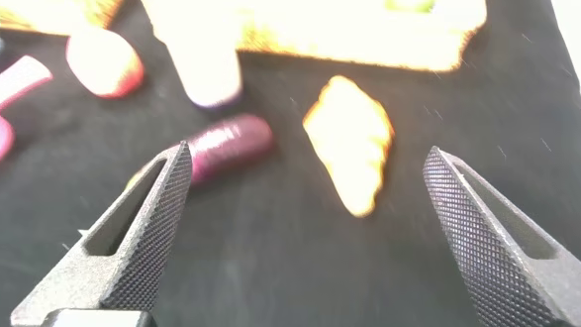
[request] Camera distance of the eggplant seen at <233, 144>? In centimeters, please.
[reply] 31.1 cm
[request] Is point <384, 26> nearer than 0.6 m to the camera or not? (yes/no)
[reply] yes
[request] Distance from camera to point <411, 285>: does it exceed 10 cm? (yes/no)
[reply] yes
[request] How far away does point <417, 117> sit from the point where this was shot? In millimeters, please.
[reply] 362 mm
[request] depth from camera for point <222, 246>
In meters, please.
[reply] 0.297 m
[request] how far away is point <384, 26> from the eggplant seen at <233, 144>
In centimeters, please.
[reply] 21.1 cm
